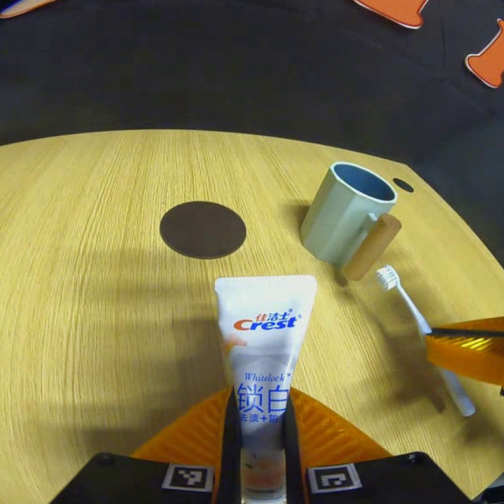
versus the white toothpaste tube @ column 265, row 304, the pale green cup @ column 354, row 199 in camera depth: farther
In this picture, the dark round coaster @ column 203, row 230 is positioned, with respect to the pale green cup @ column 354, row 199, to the left.
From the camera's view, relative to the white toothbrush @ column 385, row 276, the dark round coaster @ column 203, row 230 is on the left.
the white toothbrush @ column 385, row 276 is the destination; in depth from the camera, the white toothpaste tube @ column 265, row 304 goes farther
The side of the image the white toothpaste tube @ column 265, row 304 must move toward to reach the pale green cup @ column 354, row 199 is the right.
